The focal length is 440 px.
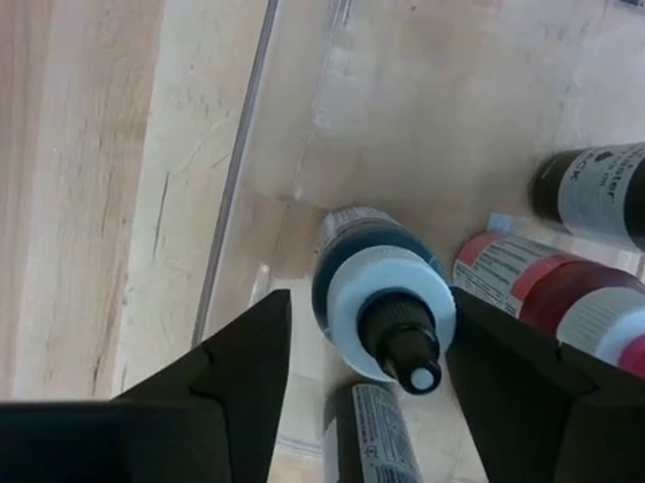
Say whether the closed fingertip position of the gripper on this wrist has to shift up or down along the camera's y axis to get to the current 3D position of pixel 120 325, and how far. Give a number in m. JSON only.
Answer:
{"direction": "down", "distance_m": 0.020}

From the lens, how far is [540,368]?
6.4 centimetres

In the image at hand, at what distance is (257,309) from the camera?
92 millimetres

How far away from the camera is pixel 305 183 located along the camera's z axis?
18.4cm

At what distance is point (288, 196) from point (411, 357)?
123 mm

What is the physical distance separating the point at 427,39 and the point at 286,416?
175mm

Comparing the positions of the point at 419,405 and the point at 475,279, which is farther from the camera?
the point at 419,405

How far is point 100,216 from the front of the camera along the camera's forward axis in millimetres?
188

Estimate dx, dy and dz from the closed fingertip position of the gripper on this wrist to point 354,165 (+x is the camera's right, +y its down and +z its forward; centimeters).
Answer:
(0.0, -4.9, 7.3)

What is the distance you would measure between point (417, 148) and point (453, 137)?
0.052 feet

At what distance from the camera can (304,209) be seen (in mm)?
186

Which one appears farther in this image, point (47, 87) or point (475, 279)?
point (47, 87)

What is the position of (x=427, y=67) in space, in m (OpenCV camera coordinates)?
(0.043, -0.071, 0.176)

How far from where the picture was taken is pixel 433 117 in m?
0.179

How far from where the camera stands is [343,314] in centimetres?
8.6

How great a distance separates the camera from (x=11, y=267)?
19.2 cm

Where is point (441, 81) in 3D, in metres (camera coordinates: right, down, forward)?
(0.049, -0.066, 0.177)

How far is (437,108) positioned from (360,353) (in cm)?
12.6

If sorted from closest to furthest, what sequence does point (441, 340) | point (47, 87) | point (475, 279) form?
point (441, 340)
point (475, 279)
point (47, 87)

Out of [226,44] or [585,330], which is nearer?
[585,330]

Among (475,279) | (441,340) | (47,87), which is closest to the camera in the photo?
(441,340)

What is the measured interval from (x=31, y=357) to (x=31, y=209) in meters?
0.067

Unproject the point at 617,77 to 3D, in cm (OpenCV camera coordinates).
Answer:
(12.3, -6.8, 17.5)

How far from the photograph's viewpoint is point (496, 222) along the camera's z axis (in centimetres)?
18.5

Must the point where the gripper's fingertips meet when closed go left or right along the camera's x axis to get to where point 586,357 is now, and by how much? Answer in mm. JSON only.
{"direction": "right", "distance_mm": 28}

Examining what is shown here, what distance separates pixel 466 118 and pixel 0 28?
0.193m

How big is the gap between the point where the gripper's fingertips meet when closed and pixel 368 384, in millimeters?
90
